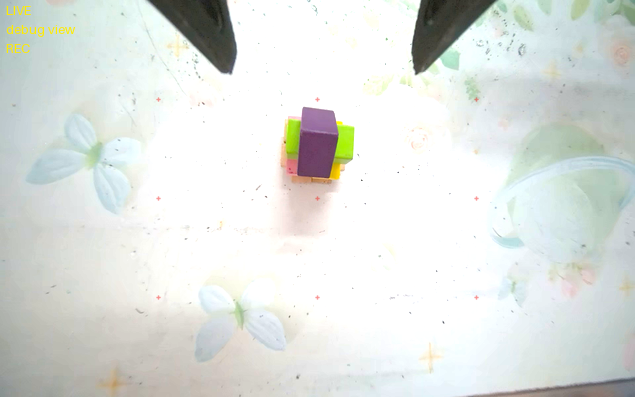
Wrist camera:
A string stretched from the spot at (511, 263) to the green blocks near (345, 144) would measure twelve inches.
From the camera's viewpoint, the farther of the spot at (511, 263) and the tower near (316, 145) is the spot at (511, 263).
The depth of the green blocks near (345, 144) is eight inches.
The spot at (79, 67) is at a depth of ten inches.
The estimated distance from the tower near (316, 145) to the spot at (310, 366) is ten inches.
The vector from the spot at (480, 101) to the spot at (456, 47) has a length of three inches.
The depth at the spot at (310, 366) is eleven inches.
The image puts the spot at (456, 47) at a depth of thirteen inches.
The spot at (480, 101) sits thirteen inches from the camera.
